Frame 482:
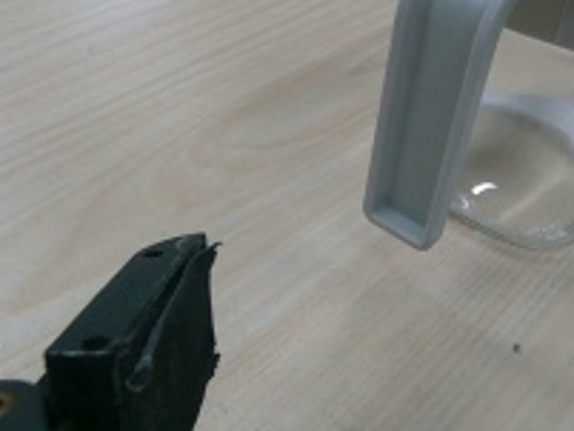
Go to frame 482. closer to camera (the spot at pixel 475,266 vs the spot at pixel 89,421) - the spot at pixel 89,421
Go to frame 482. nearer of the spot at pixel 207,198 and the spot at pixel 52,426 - the spot at pixel 52,426
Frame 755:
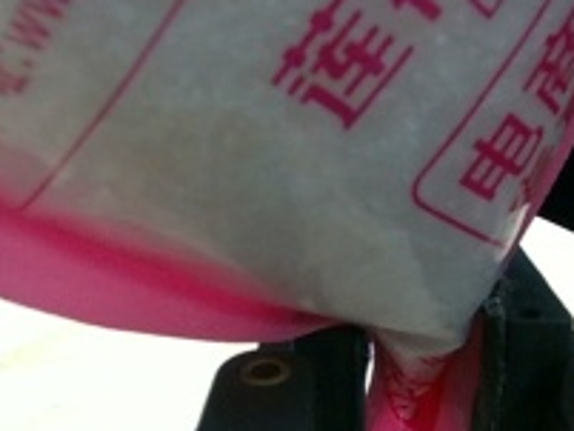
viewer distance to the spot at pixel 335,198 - 6.7cm
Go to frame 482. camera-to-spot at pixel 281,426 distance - 14.6cm
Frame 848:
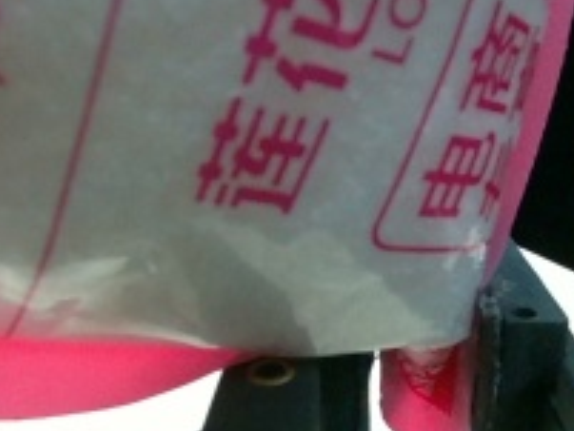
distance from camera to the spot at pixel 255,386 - 7.1cm
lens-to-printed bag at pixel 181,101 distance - 5.4cm
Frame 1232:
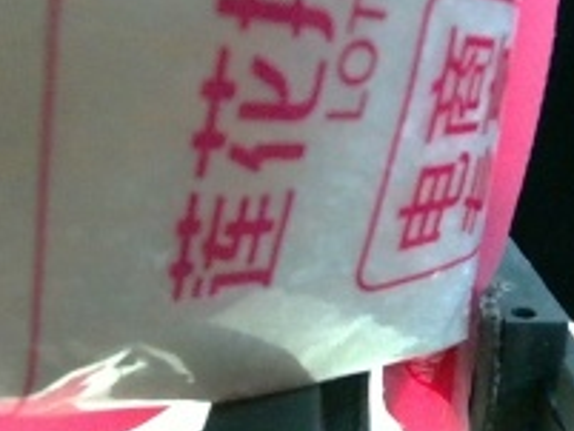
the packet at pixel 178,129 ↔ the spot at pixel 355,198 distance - 1.9cm
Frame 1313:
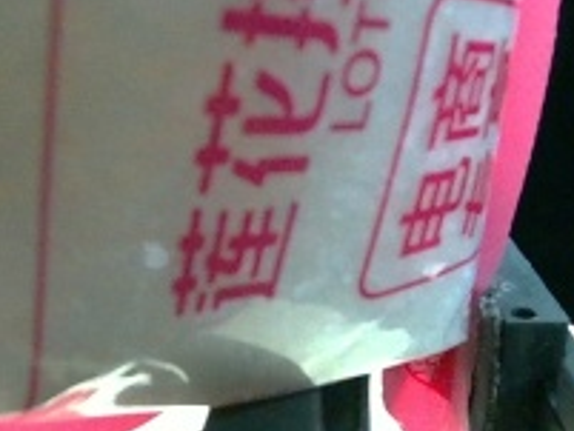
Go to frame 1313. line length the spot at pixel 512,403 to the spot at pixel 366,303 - 2.5cm
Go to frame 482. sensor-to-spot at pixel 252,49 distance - 27.3cm
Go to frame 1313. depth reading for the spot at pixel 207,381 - 6.5cm
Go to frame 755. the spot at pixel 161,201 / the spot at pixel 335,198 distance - 1.9cm
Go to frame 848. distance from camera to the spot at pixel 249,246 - 6.5cm
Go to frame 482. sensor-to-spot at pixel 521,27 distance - 14.2cm
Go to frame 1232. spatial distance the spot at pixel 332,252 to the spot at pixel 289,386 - 1.7cm
